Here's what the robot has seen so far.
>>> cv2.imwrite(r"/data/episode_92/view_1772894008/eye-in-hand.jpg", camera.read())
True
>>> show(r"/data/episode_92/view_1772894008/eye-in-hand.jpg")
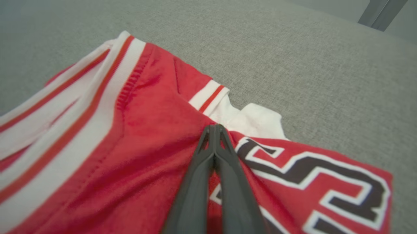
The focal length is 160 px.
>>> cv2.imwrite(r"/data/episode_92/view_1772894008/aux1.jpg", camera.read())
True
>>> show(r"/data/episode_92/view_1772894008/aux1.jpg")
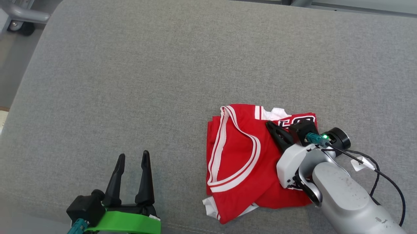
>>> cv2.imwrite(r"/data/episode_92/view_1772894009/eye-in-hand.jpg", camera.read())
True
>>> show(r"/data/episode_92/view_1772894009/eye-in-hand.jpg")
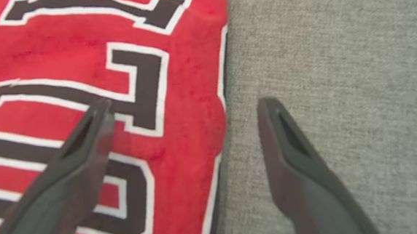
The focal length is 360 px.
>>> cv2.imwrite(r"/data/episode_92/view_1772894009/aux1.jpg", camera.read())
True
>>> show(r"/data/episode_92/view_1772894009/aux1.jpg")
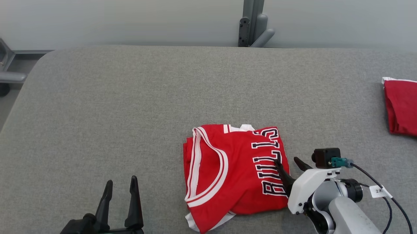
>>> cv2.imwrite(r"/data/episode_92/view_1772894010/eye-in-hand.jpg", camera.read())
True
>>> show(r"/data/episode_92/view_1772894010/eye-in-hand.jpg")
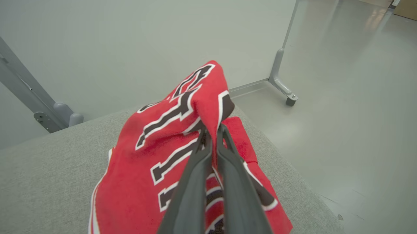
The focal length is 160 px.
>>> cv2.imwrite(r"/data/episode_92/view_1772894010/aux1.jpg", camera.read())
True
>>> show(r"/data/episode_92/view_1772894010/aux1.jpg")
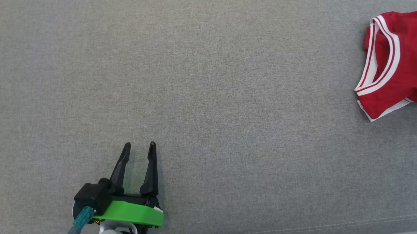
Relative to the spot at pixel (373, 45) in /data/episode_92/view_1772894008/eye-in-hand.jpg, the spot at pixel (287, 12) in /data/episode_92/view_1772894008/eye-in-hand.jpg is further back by 3.8 cm.
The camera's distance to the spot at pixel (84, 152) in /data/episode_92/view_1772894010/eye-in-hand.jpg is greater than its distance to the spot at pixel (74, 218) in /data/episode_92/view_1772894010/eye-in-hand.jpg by 5.4 cm.
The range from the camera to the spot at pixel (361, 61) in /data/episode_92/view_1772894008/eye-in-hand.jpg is 11.6 cm.
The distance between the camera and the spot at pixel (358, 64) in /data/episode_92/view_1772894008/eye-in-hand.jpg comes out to 11.5 cm.
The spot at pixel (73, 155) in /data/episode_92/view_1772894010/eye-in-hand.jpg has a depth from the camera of 21.7 cm.
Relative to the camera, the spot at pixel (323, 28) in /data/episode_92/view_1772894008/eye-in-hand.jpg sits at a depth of 14.0 cm.
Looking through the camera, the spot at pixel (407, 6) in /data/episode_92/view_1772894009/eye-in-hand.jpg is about 12.9 cm away.
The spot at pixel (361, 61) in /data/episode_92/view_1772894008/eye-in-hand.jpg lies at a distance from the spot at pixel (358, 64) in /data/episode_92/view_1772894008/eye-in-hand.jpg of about 0.4 cm.
